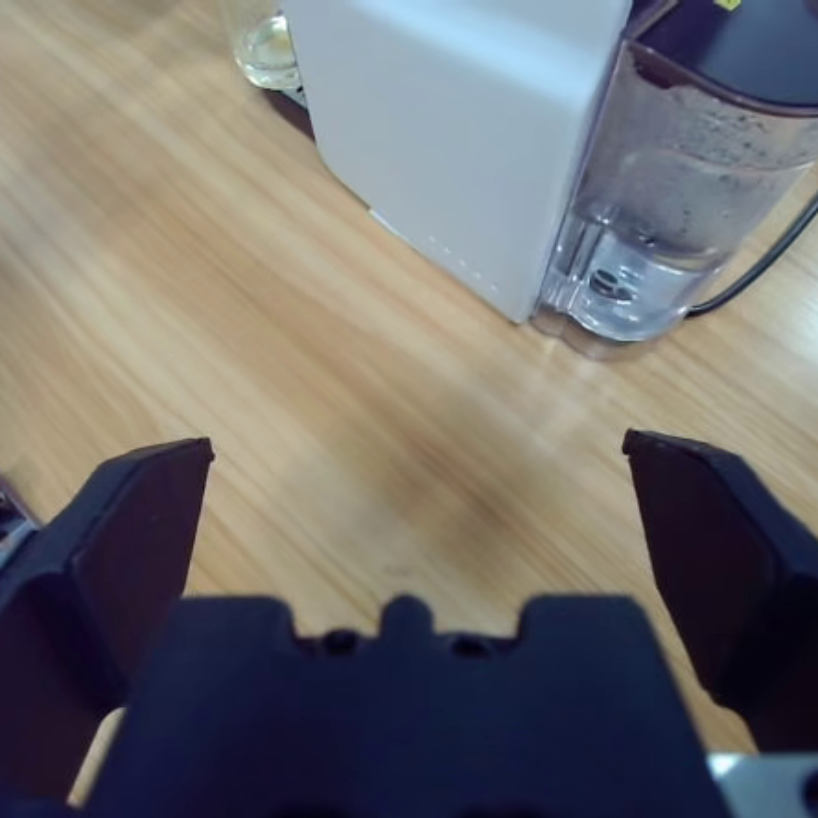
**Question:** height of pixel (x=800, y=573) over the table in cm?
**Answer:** Pixel (x=800, y=573) is 21.6 cm above the table.

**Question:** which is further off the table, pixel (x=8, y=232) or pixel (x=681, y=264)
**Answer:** Of pixel (x=8, y=232) and pixel (x=681, y=264), pixel (x=681, y=264) is higher.

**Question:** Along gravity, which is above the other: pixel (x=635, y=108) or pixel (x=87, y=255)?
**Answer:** Of pixel (x=635, y=108) and pixel (x=87, y=255), pixel (x=635, y=108) is higher.

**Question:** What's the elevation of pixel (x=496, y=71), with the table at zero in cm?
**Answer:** Relative to the table, the height of pixel (x=496, y=71) is 13.7 cm.

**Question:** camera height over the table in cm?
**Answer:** The lens's height over the table is 29.0 cm.

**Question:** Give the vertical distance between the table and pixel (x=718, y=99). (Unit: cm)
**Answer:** Pixel (x=718, y=99) is 16.4 cm above the table.

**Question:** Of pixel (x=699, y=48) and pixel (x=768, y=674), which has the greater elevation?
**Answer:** The one that's higher is pixel (x=768, y=674).

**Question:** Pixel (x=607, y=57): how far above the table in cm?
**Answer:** Measured up from the table, pixel (x=607, y=57) is at 15.8 cm.

